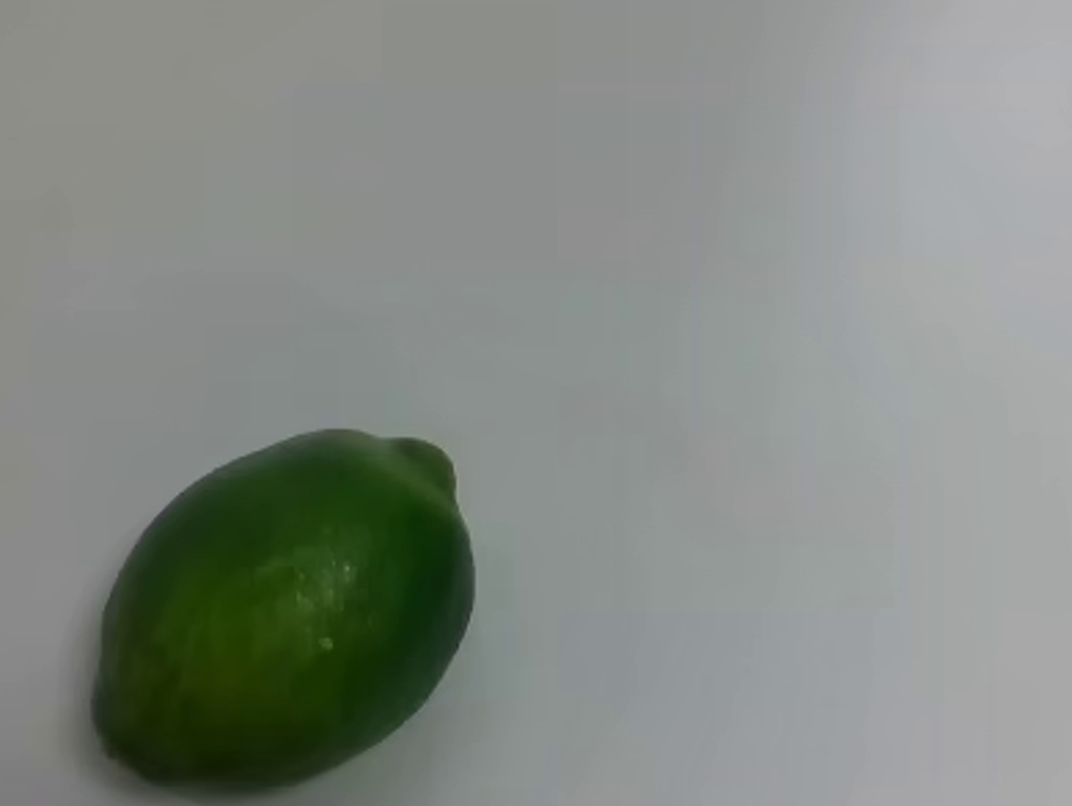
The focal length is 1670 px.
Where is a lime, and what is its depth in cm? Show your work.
Position in the image: (292, 603)
Opposite edges: (105, 610), (468, 610)
Size in the image = 468 - 105 = 363 px
Physical size ~ 7.6 cm
Depth = focal length * physical size / size in the image = 1670 * 7.6 / 363 = 35.0 cm
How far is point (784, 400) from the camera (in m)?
0.435
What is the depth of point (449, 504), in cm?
36.7
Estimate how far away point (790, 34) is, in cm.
50.7
